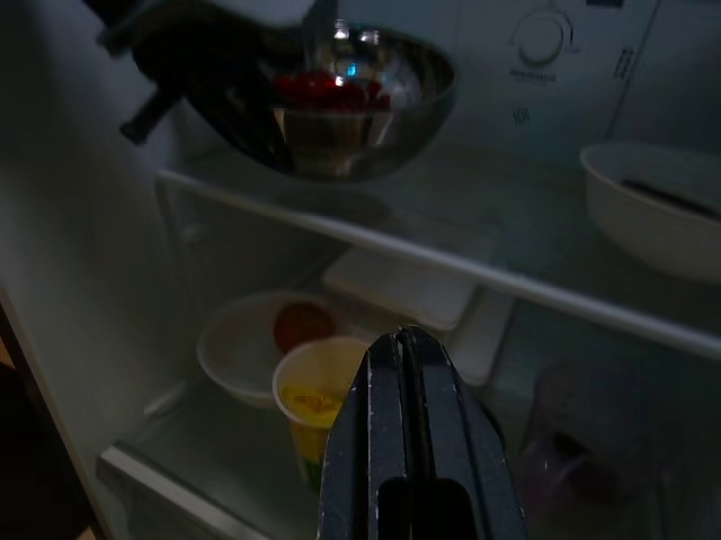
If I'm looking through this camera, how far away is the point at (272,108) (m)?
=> approximately 0.276 meters
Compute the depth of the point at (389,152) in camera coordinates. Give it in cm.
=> approximately 29.4 centimeters
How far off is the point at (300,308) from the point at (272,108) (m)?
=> approximately 0.239 meters
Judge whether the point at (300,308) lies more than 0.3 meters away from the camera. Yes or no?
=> yes
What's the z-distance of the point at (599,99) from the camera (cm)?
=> approximately 42.2 centimeters
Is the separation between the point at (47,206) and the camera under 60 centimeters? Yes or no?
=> yes
